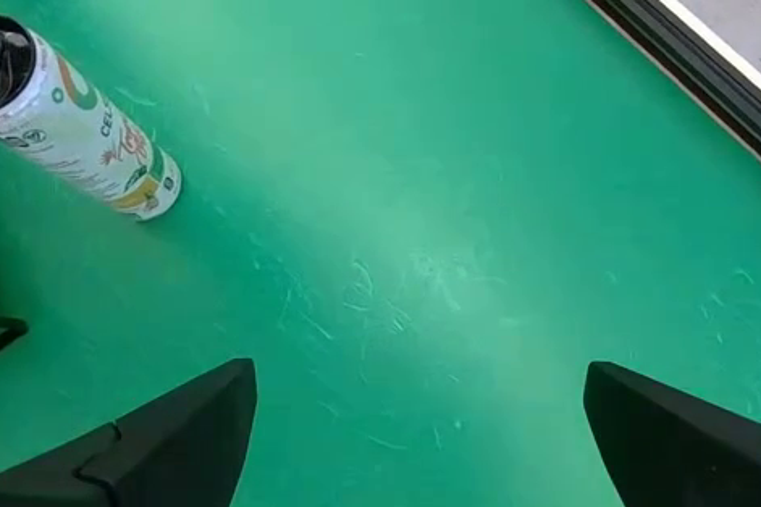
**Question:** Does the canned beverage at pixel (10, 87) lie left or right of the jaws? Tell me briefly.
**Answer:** Left for the canned beverage at pixel (10, 87).

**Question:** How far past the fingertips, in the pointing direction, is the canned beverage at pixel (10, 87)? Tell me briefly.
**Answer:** 0.17 m from the fingertips.

